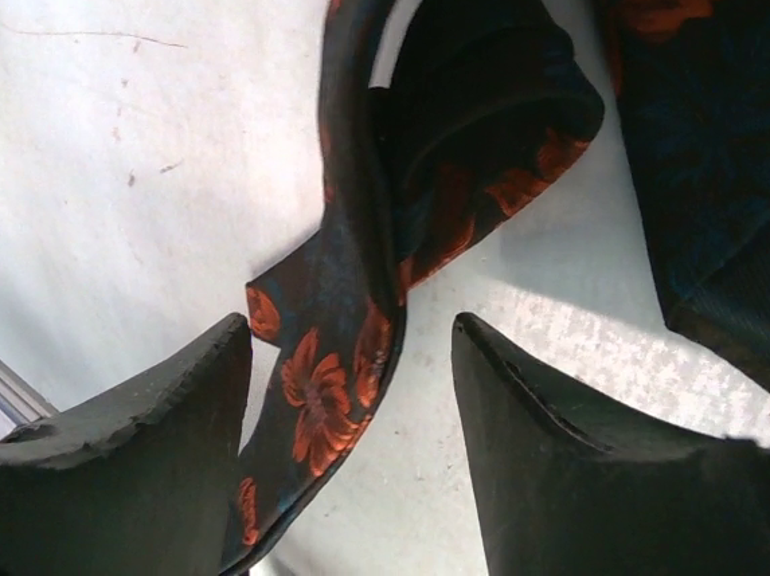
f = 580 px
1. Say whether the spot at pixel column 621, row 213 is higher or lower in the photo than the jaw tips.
higher
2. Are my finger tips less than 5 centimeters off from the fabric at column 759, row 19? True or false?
false
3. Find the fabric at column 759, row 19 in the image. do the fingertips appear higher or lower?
lower
